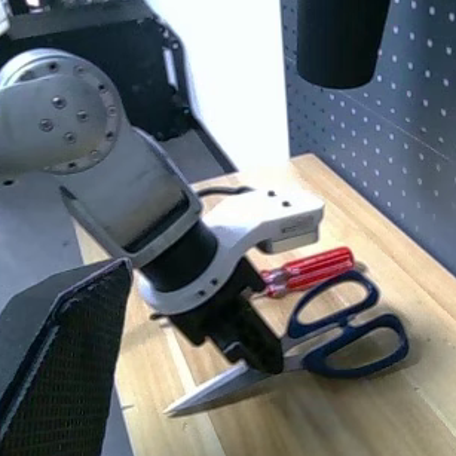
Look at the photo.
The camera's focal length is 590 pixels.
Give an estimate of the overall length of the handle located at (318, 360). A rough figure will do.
3 inches

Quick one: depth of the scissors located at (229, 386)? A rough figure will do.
16 inches

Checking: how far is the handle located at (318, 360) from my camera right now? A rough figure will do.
17 inches

